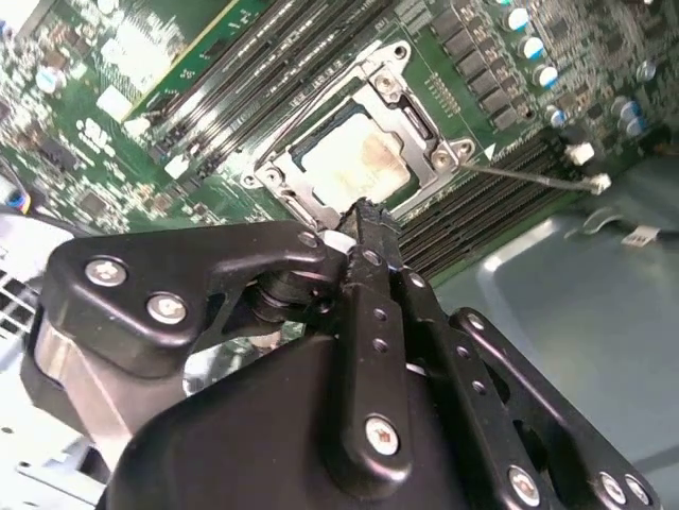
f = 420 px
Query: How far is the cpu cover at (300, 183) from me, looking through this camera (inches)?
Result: It's about 8.2 inches away.
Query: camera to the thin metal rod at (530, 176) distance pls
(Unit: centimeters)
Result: About 21.2 centimeters from the camera.
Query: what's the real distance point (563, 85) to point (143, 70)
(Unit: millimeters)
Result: That's roughly 191 millimeters.
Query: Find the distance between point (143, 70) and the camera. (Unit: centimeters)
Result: Its depth is about 18.7 centimeters.
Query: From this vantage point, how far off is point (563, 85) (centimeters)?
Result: The depth is 19.1 centimeters.
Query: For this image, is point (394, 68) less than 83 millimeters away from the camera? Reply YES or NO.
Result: NO
